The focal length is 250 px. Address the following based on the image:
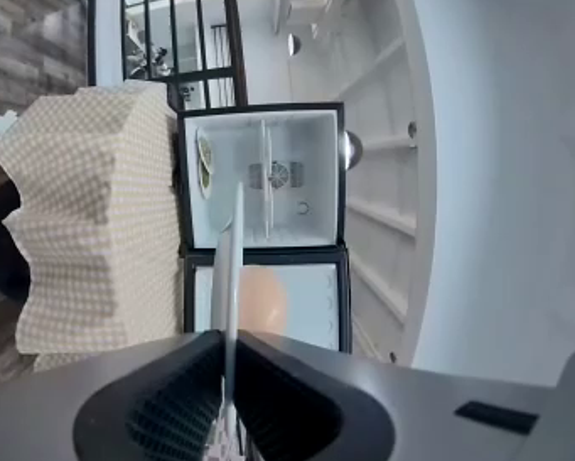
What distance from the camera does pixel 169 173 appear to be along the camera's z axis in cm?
63.9

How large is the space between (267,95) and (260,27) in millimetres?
1287

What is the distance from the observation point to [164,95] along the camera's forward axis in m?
0.60

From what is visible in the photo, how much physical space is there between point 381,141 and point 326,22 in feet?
7.63

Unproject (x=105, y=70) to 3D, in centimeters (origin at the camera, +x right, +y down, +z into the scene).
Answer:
(-108.0, -99.5, 111.8)

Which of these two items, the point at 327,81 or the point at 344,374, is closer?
the point at 344,374

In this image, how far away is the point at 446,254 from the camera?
1744 millimetres

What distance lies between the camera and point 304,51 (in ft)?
13.26

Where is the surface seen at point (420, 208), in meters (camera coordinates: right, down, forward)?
(0.938, -0.138, 1.774)

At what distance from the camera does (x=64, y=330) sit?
349mm

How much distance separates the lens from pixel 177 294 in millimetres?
672

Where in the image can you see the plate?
(231, 257)

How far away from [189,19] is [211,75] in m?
0.49

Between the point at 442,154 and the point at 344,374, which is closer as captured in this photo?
the point at 344,374

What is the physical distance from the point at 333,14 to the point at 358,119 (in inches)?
76.11

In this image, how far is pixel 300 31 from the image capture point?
3919mm

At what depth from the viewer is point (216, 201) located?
88.2 cm

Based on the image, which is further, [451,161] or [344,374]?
[451,161]
